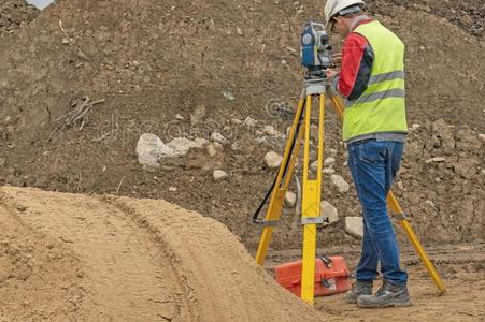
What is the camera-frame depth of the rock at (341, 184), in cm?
1000.8
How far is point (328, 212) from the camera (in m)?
9.547
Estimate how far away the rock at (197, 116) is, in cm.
1107.8
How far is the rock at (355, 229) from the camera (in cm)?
948.4
